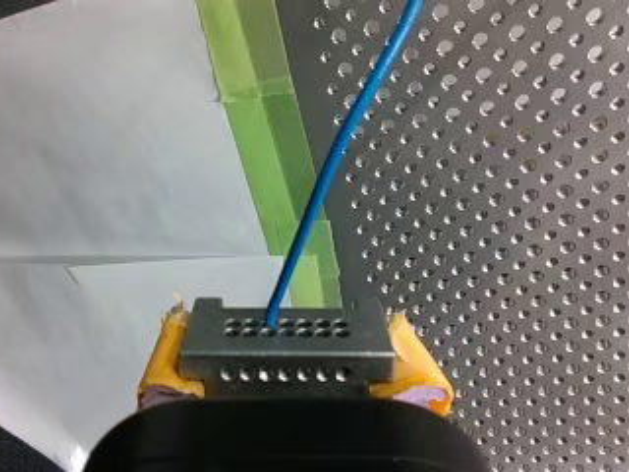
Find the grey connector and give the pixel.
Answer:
(287,341)

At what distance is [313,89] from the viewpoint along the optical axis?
0.383 metres

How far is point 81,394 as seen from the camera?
1.913 feet

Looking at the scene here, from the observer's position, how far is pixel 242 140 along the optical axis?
1.338 ft

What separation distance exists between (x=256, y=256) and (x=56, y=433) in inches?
13.98

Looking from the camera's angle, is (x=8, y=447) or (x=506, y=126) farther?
(x=8, y=447)

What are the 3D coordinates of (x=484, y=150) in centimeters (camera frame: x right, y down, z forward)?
(10.6, -5.3, 38.0)

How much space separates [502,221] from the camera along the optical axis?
15.89 inches

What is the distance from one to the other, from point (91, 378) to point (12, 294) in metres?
0.112

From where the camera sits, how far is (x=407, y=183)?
0.400 meters

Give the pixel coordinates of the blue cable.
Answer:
[344,148]

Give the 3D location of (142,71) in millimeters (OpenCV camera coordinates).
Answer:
(-117, -112, 401)

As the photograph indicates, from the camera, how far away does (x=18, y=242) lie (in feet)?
1.639

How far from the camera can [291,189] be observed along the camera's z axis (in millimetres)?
417

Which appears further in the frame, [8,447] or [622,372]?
[8,447]

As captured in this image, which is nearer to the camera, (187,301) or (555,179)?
(555,179)

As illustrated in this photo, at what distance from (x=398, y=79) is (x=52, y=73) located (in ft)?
0.795

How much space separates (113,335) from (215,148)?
220mm

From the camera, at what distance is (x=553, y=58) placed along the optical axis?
353 millimetres
